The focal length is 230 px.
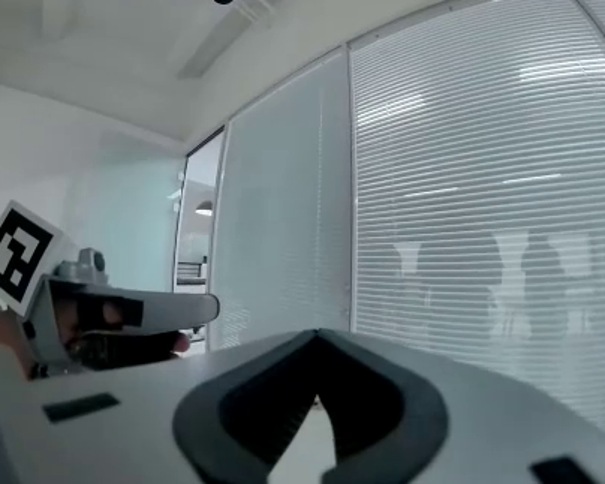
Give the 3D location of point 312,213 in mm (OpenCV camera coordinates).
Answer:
(41, -124, 982)

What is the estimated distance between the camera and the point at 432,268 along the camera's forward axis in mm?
637

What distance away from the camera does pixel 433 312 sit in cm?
62.3

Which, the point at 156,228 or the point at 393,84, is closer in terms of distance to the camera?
the point at 393,84

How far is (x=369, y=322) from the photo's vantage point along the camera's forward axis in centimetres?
76.6

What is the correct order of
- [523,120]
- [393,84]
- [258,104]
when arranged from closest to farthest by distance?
[523,120]
[393,84]
[258,104]

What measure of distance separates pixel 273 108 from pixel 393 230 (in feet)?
3.519

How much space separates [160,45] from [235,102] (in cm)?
142.3

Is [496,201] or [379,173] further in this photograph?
[379,173]

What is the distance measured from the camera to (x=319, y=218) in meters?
0.952

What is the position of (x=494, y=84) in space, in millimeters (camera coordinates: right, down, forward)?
(633, -518, 486)

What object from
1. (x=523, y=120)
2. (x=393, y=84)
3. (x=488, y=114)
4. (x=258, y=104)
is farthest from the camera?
(x=258, y=104)

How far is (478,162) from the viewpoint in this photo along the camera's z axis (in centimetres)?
54.5

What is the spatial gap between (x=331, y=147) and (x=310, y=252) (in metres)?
0.472

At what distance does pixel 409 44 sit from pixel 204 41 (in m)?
2.272

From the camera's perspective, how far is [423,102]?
66.6cm

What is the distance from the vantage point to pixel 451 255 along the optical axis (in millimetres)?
598

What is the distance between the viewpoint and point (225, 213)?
58.56 inches

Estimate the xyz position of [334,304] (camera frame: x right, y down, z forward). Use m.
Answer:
(0.122, 0.248, 0.870)

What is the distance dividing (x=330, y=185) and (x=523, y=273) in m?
0.759

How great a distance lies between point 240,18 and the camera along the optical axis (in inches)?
63.02

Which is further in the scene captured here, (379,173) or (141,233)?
(141,233)

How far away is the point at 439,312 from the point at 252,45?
2.345 metres
